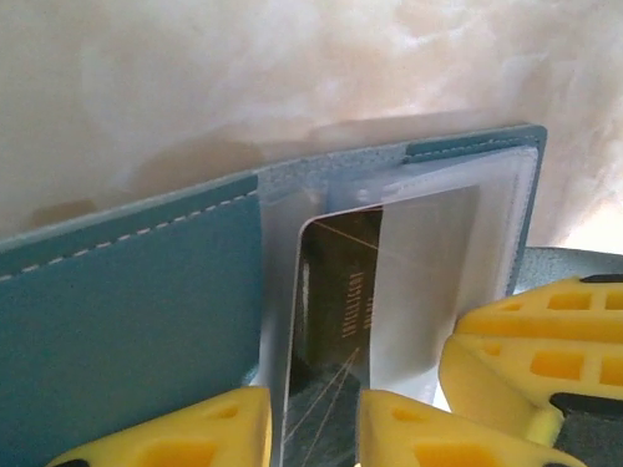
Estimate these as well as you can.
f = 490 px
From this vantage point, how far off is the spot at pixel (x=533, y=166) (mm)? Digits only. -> 138
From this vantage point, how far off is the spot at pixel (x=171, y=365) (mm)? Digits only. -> 78
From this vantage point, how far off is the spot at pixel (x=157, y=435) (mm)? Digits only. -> 71
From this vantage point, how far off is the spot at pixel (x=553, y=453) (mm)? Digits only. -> 66
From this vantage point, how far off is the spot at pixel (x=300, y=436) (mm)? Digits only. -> 103
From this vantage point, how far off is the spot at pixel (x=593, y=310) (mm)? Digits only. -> 117
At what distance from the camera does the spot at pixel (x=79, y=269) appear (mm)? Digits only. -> 62
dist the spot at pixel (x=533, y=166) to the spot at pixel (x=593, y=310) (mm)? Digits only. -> 43
